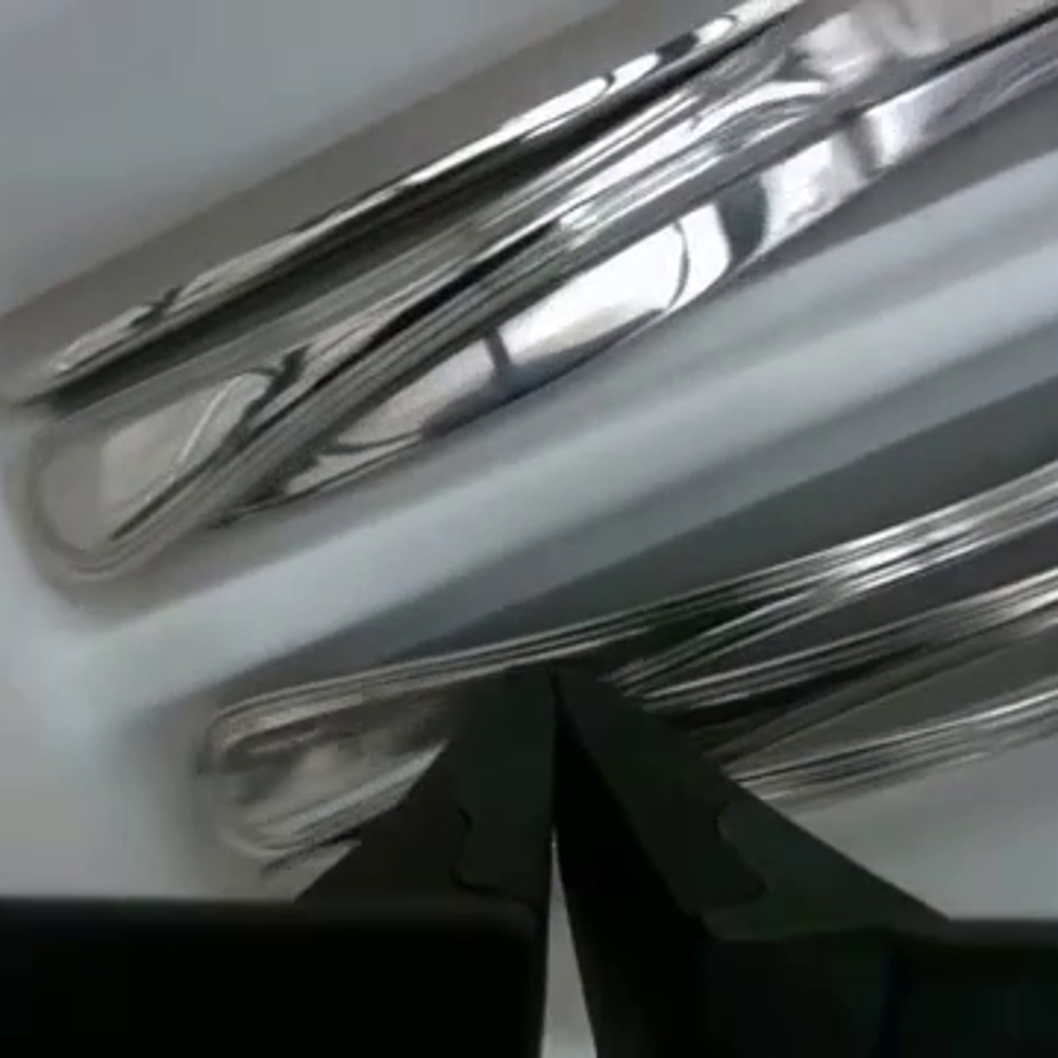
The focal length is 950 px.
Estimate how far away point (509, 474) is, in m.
0.113
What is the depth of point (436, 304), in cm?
11.2
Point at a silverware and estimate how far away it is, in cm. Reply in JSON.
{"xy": [268, 415], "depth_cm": 11.5}
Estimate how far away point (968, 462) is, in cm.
11.0
